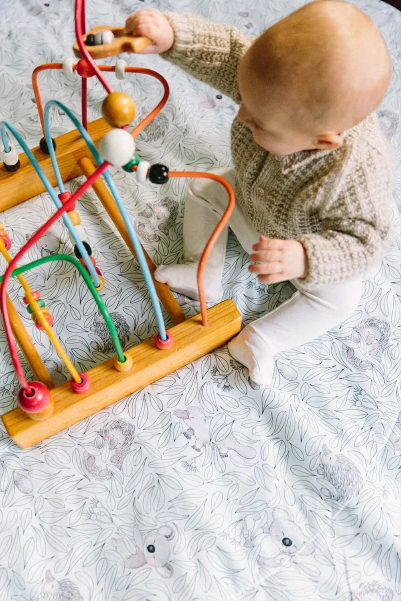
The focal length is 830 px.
<question>What distance is the blue wire at (118, 203) from the camera at?</question>
<answer>~93.6 cm</answer>
<question>Estimate the camera's range to the white bead at (117, 147).</question>
<answer>~81.7 cm</answer>
<question>Estimate how far from the lens the point at (98, 411) is.</question>
<answer>~109.2 cm</answer>
<question>Looking at this photo, is the point at (124, 416) or the orange wire at (213, 236) farther from where the picture was taken?</question>
<answer>the point at (124, 416)</answer>
<question>Tell me how far into the scene the point at (144, 229) sits, measured from the camera.</question>
<answer>~123.4 cm</answer>
<question>The white bead at (117, 147) to the blue wire at (118, 203), how far?</question>
<answer>~12.7 cm</answer>
<question>Q: distance between the point at (144, 229) and the orange wire at (213, 236)?</question>
<answer>~32.5 cm</answer>
<question>Is the point at (298, 271) at less than 43 cm from the camera? Reply YES or NO.</question>
<answer>NO</answer>
